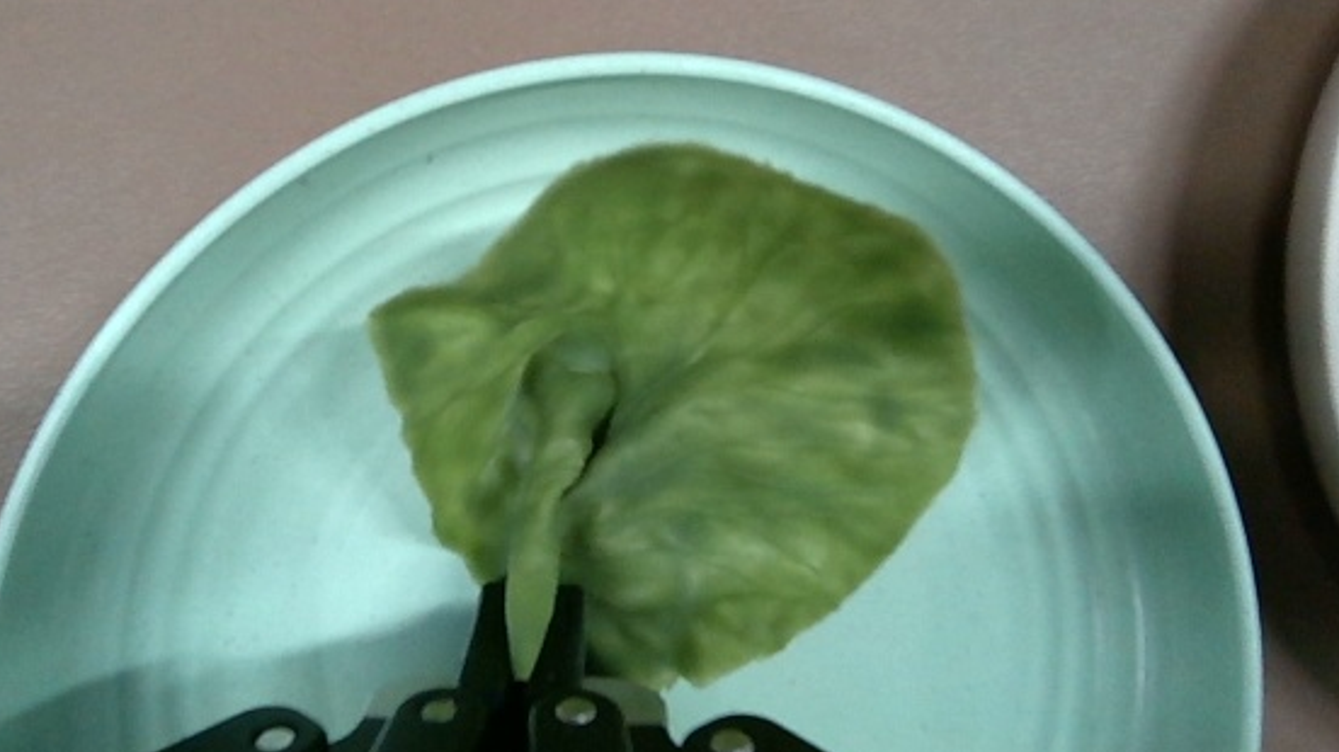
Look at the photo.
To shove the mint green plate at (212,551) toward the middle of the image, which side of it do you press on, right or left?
left
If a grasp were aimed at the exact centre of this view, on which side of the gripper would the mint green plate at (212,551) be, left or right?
left
